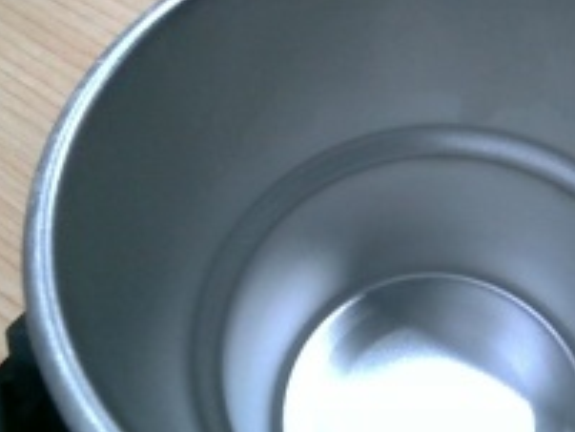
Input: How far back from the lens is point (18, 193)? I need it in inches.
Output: roughly 7.1 inches
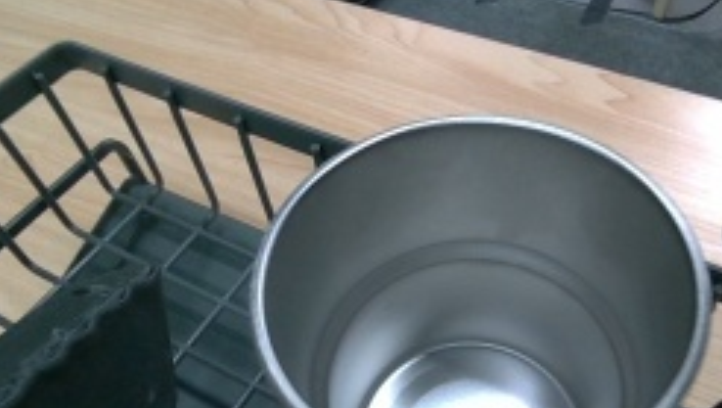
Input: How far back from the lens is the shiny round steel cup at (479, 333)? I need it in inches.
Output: roughly 6.5 inches
